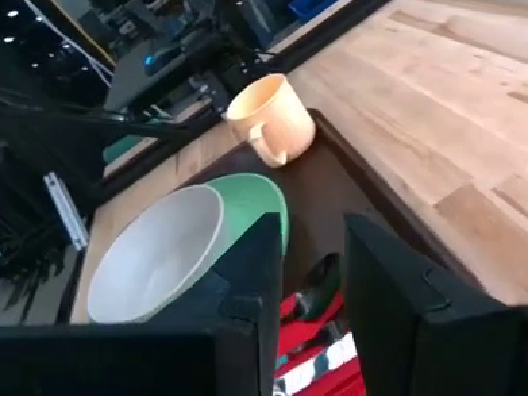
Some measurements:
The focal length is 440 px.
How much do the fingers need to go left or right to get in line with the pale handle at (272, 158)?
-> Left: 0.2 inches
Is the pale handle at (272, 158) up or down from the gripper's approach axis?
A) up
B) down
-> B) down
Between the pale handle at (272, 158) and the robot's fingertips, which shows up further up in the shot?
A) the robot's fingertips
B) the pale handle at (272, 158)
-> B) the pale handle at (272, 158)
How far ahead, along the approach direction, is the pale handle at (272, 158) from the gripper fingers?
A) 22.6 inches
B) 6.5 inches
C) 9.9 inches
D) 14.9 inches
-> D) 14.9 inches
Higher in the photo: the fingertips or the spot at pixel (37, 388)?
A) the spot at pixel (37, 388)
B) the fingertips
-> B) the fingertips
